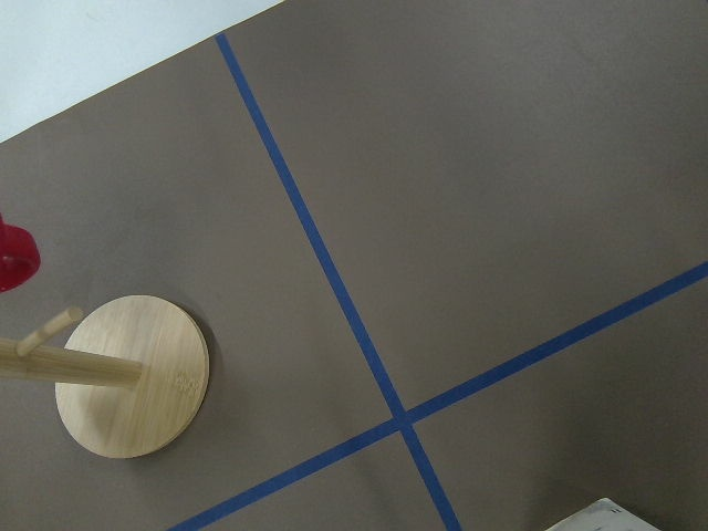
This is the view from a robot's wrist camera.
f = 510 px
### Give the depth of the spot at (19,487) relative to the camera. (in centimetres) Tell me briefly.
Maybe 41.3 cm.

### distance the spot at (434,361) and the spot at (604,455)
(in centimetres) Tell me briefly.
13.5 cm

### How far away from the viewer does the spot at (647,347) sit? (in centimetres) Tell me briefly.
Somewhere near 37.8 cm.

